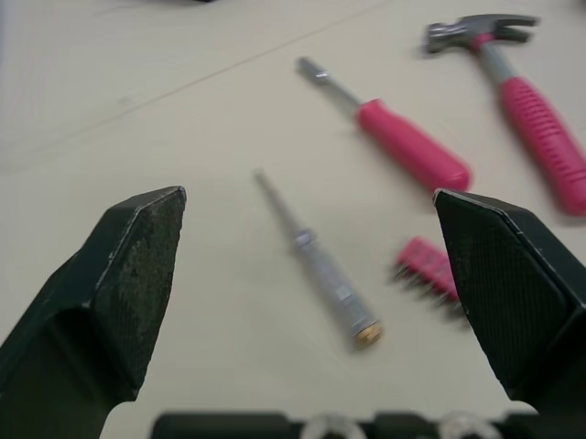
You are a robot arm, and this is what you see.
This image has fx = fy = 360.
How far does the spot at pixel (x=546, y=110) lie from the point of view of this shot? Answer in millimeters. 213
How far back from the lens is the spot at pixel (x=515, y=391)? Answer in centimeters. 6.7
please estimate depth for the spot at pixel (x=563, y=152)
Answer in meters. 0.195
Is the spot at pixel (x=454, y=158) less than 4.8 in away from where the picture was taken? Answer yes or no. No
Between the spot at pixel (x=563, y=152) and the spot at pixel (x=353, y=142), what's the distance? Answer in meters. 0.121
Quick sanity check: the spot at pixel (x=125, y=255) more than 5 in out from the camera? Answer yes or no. No
